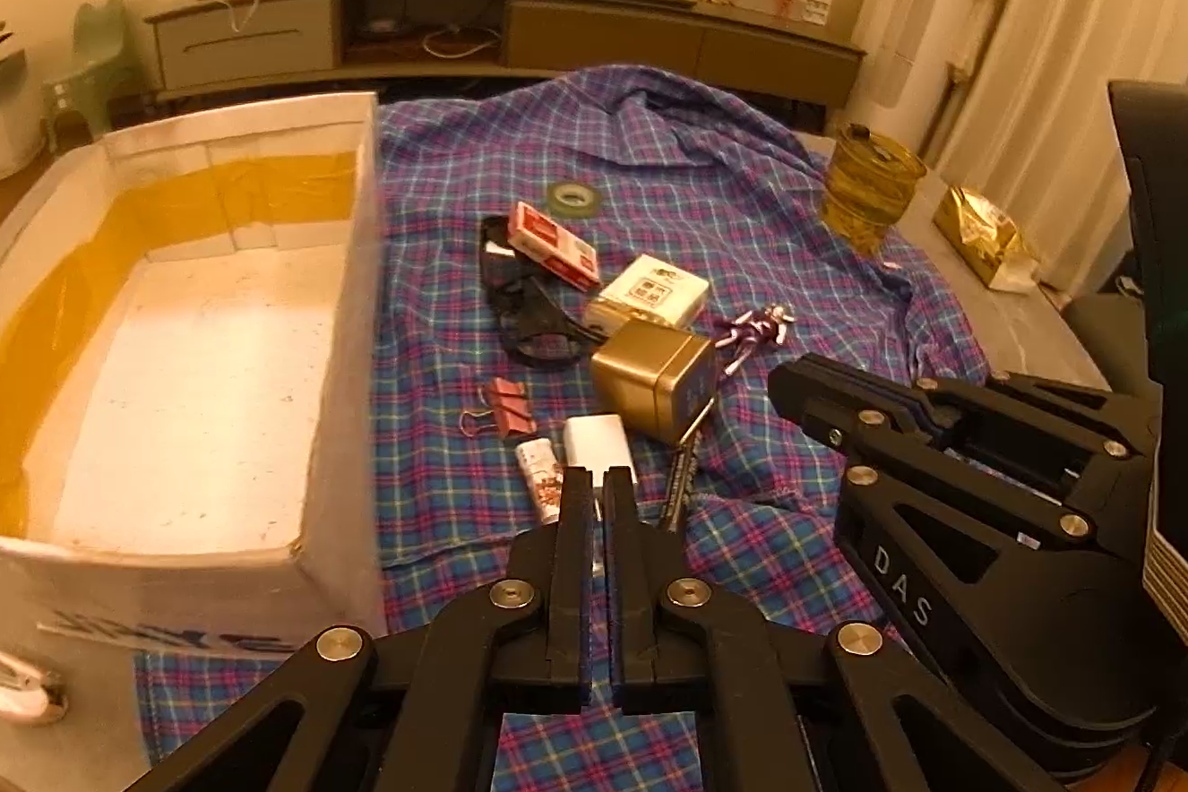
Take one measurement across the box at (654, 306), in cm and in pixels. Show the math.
Actual size ≈ 5.9 cm
Opposite edges: (608, 285), (691, 324)
Apparent size = √((691 − 608)² + (324 − 285)²) = 92 px
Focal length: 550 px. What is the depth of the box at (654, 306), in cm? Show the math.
Distance from the camera = focal length × actual size / apparent size = 550 × 5.9 / 92 = 35.3 cm
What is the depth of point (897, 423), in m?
0.125
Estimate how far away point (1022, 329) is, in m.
0.459
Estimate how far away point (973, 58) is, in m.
1.389
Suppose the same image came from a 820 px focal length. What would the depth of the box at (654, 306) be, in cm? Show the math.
Distance from the camera = focal length × actual size / apparent size = 820 × 5.9 / 92 = 52.6 cm
